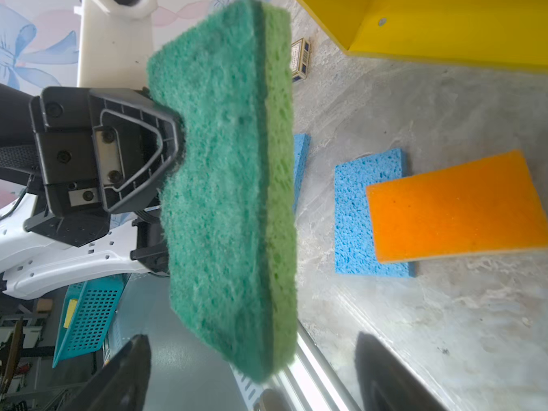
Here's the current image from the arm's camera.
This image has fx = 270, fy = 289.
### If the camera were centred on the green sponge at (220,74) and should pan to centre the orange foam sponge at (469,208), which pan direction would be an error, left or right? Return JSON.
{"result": "left"}

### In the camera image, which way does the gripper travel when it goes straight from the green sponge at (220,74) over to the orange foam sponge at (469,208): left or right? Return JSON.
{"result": "right"}

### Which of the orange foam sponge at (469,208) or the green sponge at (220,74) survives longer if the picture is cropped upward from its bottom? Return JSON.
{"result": "the green sponge"}

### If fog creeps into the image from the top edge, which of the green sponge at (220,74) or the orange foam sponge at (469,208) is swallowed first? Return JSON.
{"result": "the green sponge"}

